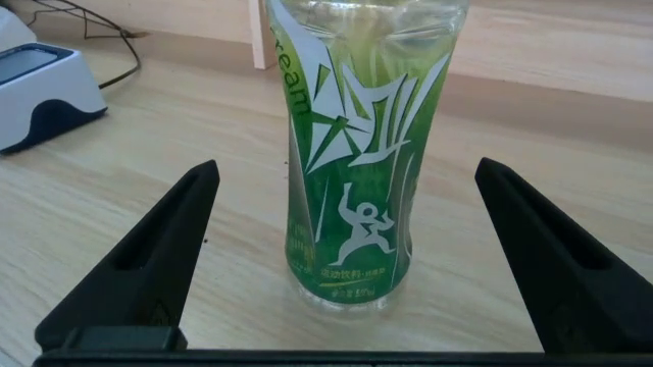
Of the spot at pixel column 472, row 264 and the spot at pixel column 437, row 326, the one in front from the camera's view is the spot at pixel column 437, row 326.
The depth of the spot at pixel column 303, row 217 is 15.1 centimetres.
Taking the spot at pixel column 315, row 285 as the reference, the spot at pixel column 214, row 297 is farther away by 2.9 centimetres.
